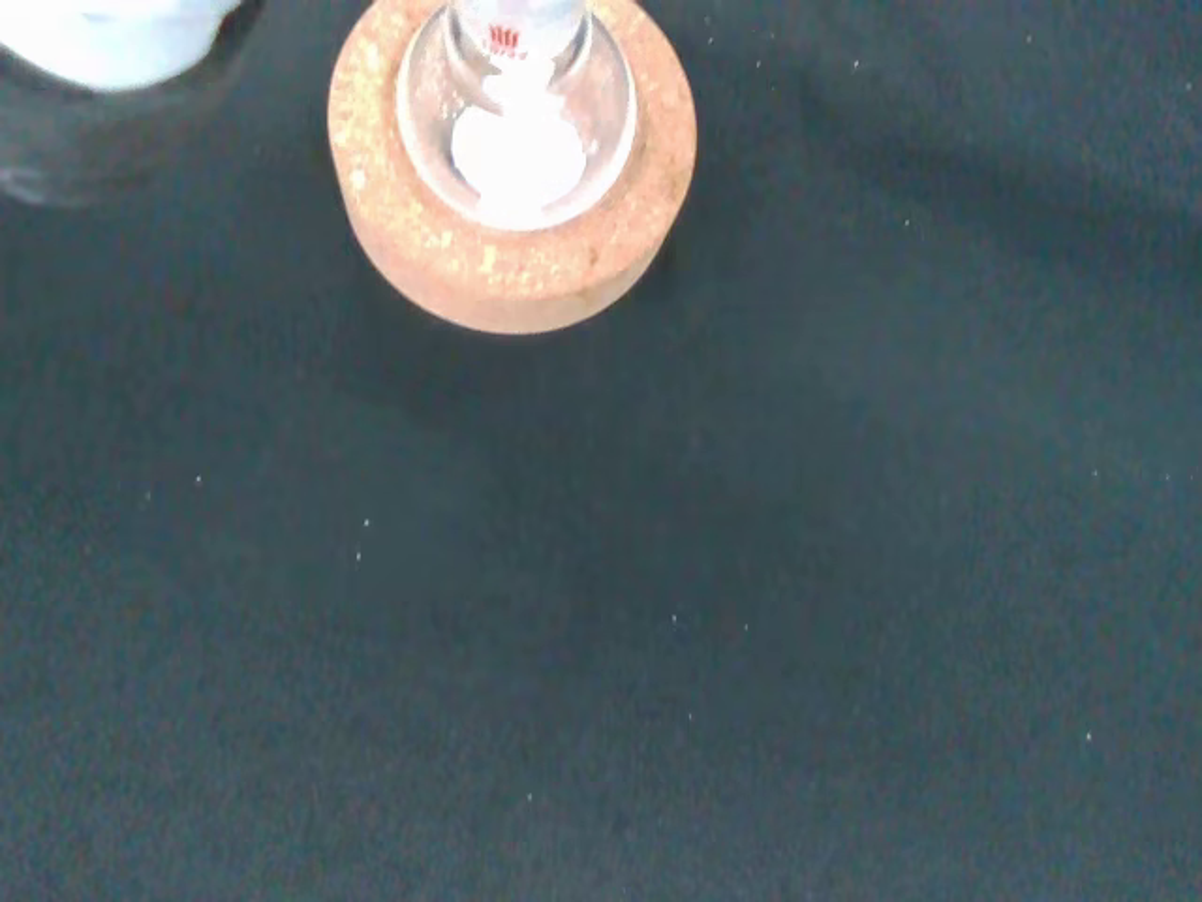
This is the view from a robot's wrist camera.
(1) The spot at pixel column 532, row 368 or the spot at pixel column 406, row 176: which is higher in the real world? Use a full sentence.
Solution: Of the spot at pixel column 532, row 368 and the spot at pixel column 406, row 176, the spot at pixel column 406, row 176 is higher.
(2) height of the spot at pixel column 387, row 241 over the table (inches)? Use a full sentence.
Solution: Relative to the table, the height of the spot at pixel column 387, row 241 is 1.0 in.
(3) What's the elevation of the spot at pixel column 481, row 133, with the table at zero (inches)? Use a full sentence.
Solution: The spot at pixel column 481, row 133 is 1.7 in above the table.
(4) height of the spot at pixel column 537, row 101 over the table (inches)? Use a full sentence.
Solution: The spot at pixel column 537, row 101 is 2.2 in above the table.
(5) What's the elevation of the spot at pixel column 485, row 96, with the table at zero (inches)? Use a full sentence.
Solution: Relative to the table, the height of the spot at pixel column 485, row 96 is 2.2 in.
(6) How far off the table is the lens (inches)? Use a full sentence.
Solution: The camera is 10.2 in above the table.
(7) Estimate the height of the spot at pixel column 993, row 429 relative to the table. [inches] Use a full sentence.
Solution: Measured up from the table, the spot at pixel column 993, row 429 is at 0.0 in.
